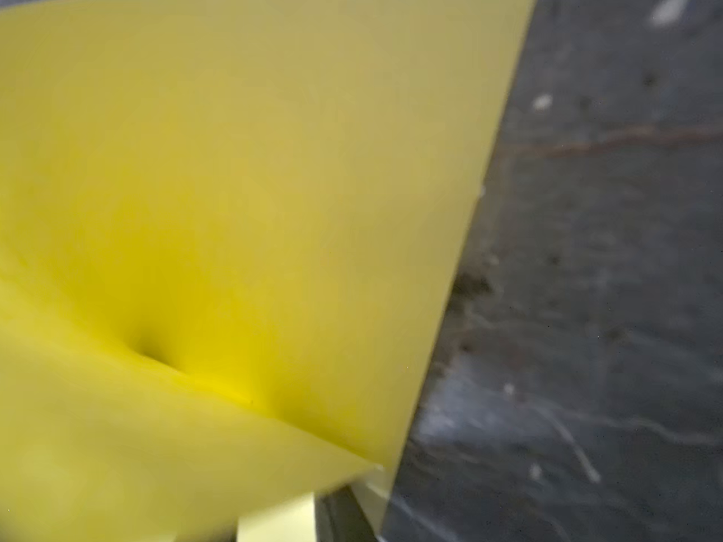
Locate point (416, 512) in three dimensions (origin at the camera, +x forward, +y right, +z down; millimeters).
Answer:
(85, 11, 48)

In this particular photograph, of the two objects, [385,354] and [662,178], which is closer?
[662,178]

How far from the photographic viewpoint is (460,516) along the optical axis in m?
0.080

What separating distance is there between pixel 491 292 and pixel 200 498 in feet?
0.218

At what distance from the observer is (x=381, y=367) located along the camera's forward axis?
0.249 ft

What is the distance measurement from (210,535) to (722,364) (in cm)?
7.7

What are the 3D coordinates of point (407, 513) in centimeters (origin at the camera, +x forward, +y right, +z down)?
(8.7, 0.9, 4.9)

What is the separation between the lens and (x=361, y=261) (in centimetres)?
7.0

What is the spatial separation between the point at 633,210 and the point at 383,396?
48 millimetres

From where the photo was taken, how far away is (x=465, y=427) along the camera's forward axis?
73 mm

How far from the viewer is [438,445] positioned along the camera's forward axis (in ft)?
0.255

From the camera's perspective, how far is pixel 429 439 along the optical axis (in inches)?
3.08

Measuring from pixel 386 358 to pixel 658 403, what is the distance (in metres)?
0.037

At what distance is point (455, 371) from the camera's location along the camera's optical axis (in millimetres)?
71

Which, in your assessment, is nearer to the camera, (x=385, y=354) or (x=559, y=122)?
(x=559, y=122)

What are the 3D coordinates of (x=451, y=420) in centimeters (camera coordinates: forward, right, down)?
(7.4, 1.6, 2.6)

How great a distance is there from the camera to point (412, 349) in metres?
0.073

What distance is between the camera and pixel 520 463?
7.0cm
